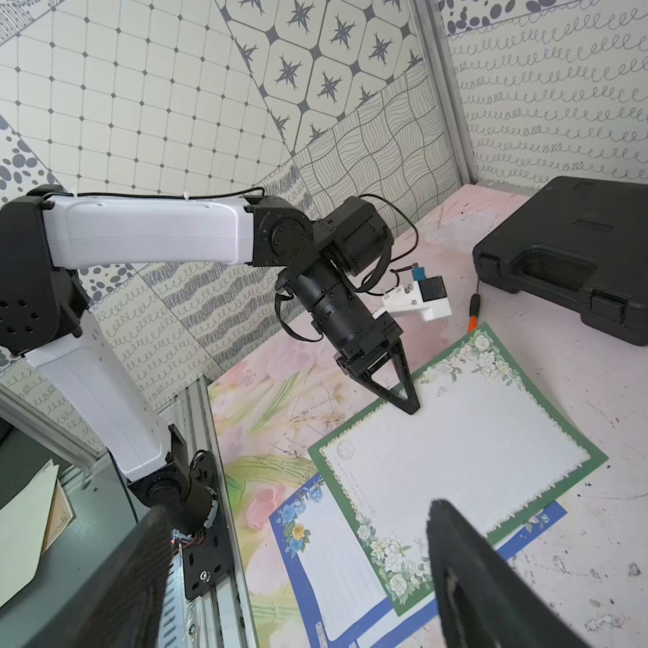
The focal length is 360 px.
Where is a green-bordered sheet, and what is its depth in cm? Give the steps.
Position in the image: (488, 449)
Edge pixels: (353, 532), (540, 393)
Size in pixels = sqrt((540 - 353)^2 + (532 - 393)^2) = 233 px
Real size ≈ 26.4 cm
Distance from the camera = focal length * real size / size in pixels = 360 * 26.4 / 233 = 40.8 cm
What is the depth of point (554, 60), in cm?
52.4
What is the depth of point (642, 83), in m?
0.448
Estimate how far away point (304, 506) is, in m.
0.473
